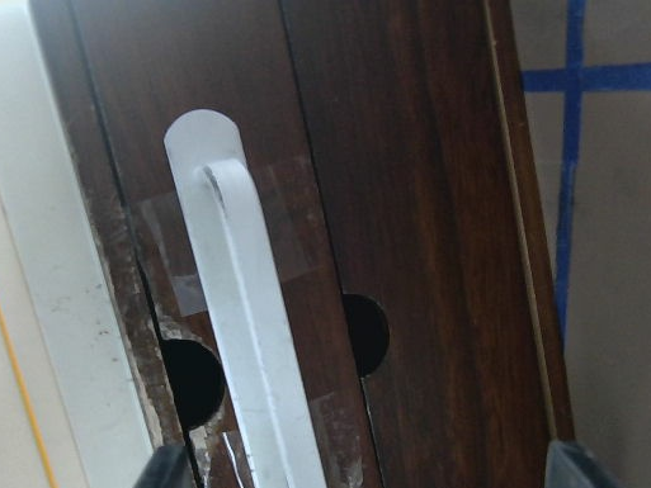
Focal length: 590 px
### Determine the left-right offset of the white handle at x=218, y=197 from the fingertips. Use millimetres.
49 millimetres to the left

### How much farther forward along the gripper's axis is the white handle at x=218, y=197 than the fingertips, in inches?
2.4 inches

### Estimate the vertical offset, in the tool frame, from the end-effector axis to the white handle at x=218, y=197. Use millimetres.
64 millimetres up

